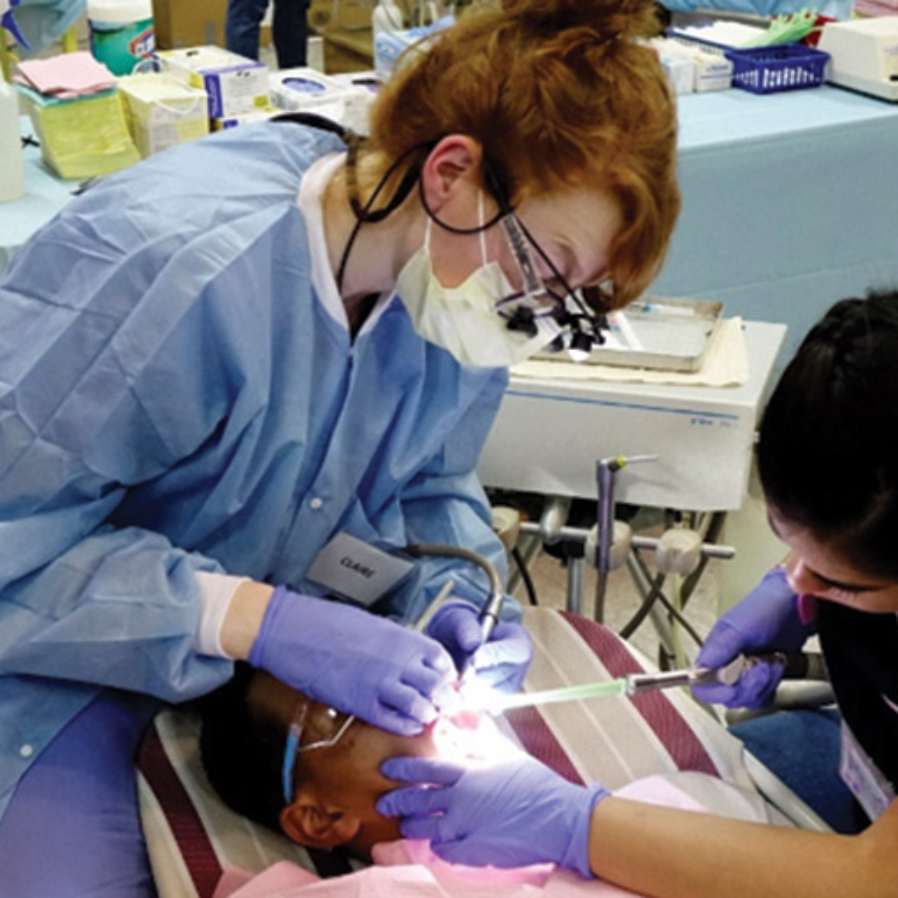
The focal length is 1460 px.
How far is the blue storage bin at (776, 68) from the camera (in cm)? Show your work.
Edge pixels: (731, 74), (827, 64)
Actual size ≈ 20.8 cm
Size in pixels = √((827 − 731)² + (74 − 64)²) = 97 px
Distance = focal length × actual size / size in pixels = 1460 × 20.8 / 97 = 313.1 cm
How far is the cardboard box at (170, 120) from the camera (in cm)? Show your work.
Edge pixels: (143, 73), (163, 151)
Actual size ≈ 14.2 cm
Size in pixels = √((163 − 143)² + (151 − 73)²) = 81 px
Distance = focal length × actual size / size in pixels = 1460 × 14.2 / 81 = 256.0 cm
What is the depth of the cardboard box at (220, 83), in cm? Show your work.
Edge pixels: (159, 69), (267, 69)
Actual size ≈ 19.7 cm
Size in pixels = 267 − 159 = 108 px
Distance = focal length × actual size / size in pixels = 1460 × 19.7 / 108 = 266.3 cm
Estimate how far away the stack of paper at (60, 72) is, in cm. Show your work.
Edge pixels: (19, 81), (105, 66)
Actual size ≈ 15.6 cm
Size in pixels = √((105 − 19)² + (81 − 66)²) = 87 px
Distance = focal length × actual size / size in pixels = 1460 × 15.6 / 87 = 261.8 cm
